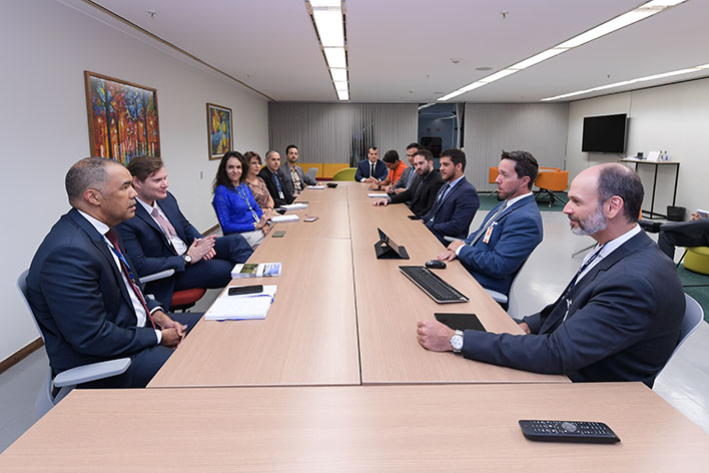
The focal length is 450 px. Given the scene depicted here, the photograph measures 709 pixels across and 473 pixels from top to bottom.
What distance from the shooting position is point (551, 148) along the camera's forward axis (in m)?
14.1

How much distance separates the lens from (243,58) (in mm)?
6523

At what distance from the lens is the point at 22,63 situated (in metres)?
3.37

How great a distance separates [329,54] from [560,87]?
20.3ft

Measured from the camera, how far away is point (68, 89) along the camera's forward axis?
3945mm

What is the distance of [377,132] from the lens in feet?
46.0

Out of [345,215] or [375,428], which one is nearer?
[375,428]

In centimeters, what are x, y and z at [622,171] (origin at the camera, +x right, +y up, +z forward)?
(97, 23, 163)

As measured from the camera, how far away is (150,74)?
5652 mm

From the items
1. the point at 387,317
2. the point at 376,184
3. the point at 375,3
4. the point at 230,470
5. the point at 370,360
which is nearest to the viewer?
the point at 230,470

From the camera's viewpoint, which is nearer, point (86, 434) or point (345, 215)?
point (86, 434)

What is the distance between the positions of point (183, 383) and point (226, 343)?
312 millimetres

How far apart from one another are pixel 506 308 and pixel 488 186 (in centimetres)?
1190

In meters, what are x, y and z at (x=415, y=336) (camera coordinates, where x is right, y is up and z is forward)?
(0.24, -0.40, 1.79)

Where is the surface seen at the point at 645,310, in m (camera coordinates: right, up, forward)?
(0.91, -0.23, 1.41)

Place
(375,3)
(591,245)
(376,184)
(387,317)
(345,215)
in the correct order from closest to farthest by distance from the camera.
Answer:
(387,317) < (375,3) < (345,215) < (591,245) < (376,184)

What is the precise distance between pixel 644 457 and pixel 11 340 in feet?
12.6

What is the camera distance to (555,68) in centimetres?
743

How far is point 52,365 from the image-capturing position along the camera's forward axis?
1.84 metres

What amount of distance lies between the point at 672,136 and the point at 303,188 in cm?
784

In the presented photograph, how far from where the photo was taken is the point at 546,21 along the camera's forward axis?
4438 mm

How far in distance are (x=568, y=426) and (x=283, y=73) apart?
782 cm

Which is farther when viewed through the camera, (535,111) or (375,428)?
(535,111)
